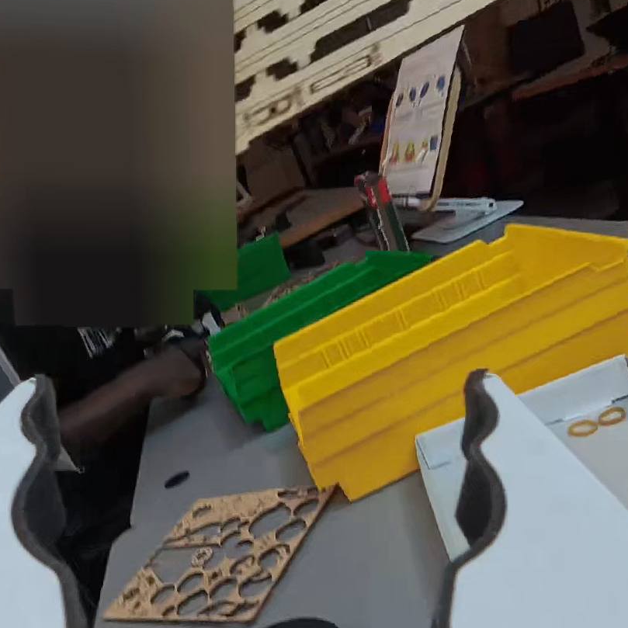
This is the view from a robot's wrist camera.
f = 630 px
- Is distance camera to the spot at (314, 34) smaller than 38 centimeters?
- Yes
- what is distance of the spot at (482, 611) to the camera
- Approximately 7.2 centimeters
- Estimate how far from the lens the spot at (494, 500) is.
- Approximately 9.3 centimeters
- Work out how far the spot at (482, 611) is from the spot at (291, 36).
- Approximately 20.1 centimeters
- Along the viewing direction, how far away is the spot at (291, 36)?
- Approximately 22.8 centimeters
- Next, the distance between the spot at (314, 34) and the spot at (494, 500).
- Approximately 17.7 centimeters
